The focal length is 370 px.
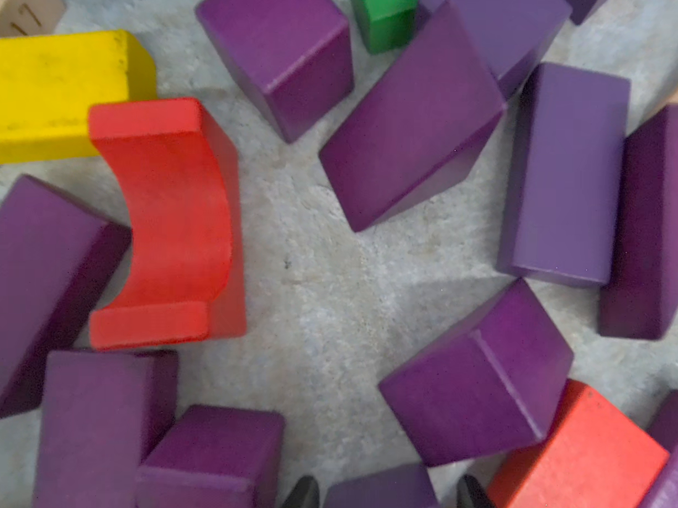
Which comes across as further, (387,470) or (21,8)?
(21,8)

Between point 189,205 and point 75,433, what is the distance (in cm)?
6.3

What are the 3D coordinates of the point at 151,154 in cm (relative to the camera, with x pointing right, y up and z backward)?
(-4.8, 2.4, -10.6)

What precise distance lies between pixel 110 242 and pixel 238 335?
0.148ft

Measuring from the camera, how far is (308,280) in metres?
0.12

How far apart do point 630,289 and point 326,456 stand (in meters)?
0.10

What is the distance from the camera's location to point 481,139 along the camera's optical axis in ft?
0.29

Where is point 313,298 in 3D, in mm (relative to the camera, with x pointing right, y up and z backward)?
(-7, -13, -119)

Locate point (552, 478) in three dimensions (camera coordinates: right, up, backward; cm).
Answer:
(5.7, -5.6, -8.9)

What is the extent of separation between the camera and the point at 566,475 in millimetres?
89

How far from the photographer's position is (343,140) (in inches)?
4.45

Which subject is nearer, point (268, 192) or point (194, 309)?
point (194, 309)

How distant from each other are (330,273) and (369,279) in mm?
13

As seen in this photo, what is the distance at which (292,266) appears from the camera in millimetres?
121

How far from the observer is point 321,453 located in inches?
4.38

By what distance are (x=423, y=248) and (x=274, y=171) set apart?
0.05 metres

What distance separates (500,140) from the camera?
0.392ft

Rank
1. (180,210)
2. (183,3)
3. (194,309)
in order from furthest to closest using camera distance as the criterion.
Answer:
(183,3)
(180,210)
(194,309)

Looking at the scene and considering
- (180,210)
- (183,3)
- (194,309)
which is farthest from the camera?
(183,3)

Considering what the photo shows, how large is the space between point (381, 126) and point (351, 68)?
0.085ft

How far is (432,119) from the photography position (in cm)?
9.2

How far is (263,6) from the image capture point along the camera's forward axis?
0.336 ft

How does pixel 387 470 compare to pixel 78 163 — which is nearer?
pixel 387 470
